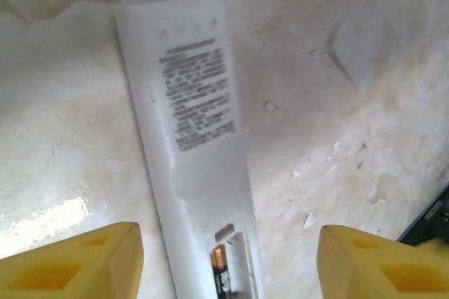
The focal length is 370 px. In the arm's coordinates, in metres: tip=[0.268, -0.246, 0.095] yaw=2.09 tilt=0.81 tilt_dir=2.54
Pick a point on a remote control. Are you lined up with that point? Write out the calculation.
Remote control: pixel (189, 115)
Going straight down, the gripper lands at: (98, 171)
Offset right in the picture ≈ 0.031 m
Offset up in the picture ≈ 0.022 m
Picture right, in the arm's axes = (cos(yaw), sin(yaw)) = (cos(2.09), sin(2.09)) = (-0.496, 0.868)
Picture up, in the arm's axes = (-sin(yaw), cos(yaw)) = (-0.868, -0.496)
Move = offset right × picture right + offset up × picture up = 0.031 × (-0.496, 0.868) + 0.022 × (-0.868, -0.496) = (-0.034, 0.016) m
New position = tip + move = (0.268, -0.246) + (-0.034, 0.016) = (0.234, -0.230) m
Distance to move = √((-0.034)² + 0.016²) = 0.038 m
Lined up (within 0.02 m)? 0.038 ≥ 0.02, so no
